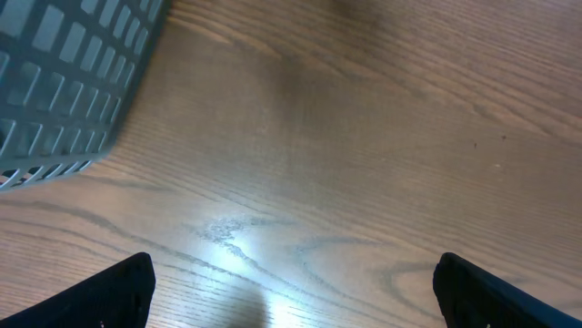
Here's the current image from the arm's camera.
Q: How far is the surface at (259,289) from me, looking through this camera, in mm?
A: 352
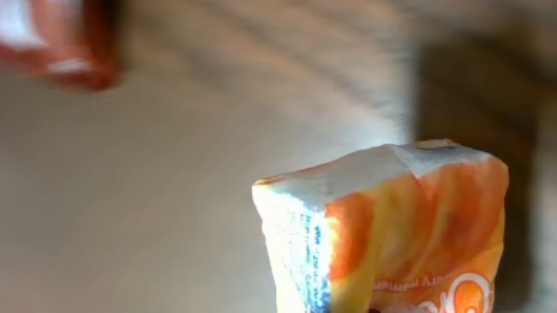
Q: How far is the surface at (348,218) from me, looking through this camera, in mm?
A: 76
